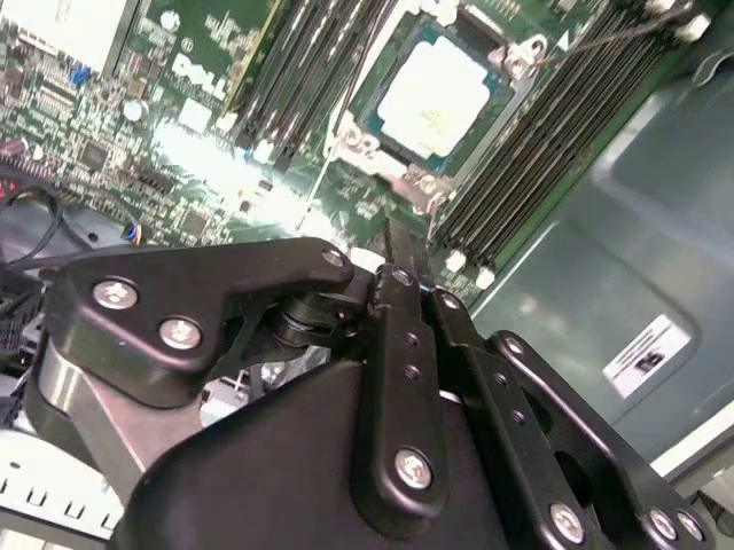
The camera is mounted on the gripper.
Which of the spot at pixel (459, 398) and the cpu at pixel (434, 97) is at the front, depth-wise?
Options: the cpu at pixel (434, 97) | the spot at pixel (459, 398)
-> the spot at pixel (459, 398)
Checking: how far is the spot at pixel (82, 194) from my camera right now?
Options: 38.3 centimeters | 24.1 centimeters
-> 24.1 centimeters
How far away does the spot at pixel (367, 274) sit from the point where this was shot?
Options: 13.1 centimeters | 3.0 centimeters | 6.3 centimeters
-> 13.1 centimeters
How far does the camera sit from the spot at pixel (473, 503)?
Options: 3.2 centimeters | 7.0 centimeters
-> 7.0 centimeters
